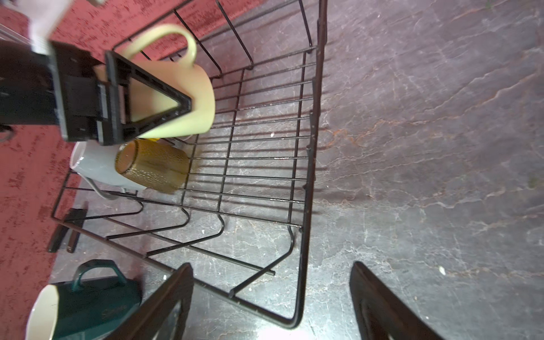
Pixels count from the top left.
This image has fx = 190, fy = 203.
Prompt: In which lateral direction, left or right, does the green mug at pixel column 191, row 88 sit relative to the gripper?
Response: left

Prompt: How far is it, along the gripper's heading, from the fingertips to the green mug at pixel column 191, row 88? Use mm. Leave out the unit.
Response: 164

Prompt: From the wrist camera's point of view, how high or low is the green mug at pixel column 191, row 88 relative to the gripper's aim? Use mm. Leave out the unit. Use signs: + is down.
Response: -65

